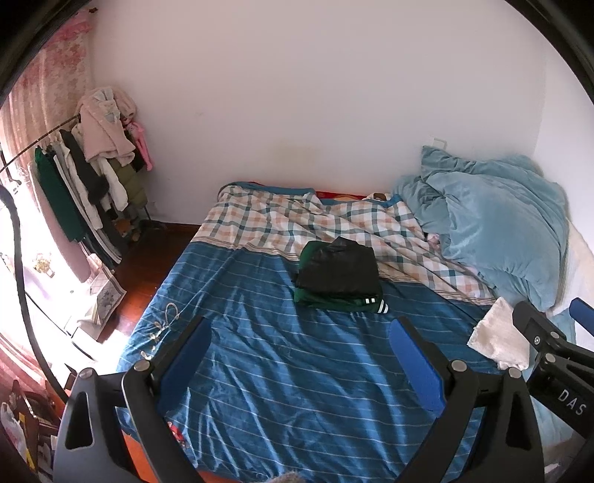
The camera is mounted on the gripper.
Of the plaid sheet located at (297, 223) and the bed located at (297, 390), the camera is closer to the bed.
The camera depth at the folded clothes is 813 millimetres.
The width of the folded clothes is 306 millimetres.
